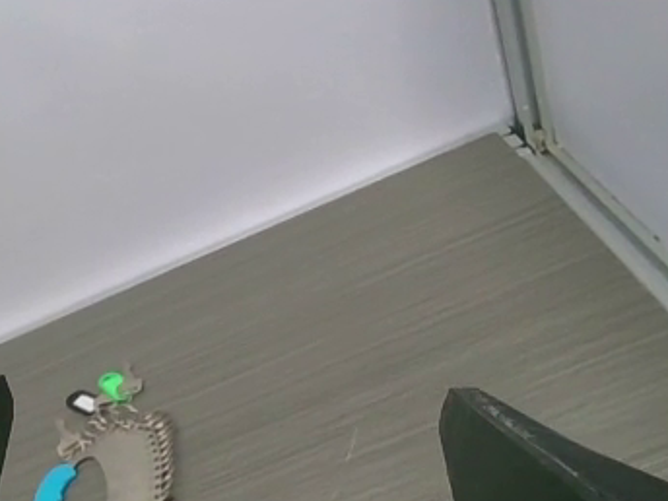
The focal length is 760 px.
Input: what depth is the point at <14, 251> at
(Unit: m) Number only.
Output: 0.782
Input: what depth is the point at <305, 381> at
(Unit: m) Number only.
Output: 0.605
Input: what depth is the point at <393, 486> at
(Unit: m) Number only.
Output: 0.505
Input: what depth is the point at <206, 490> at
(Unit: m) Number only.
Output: 0.547
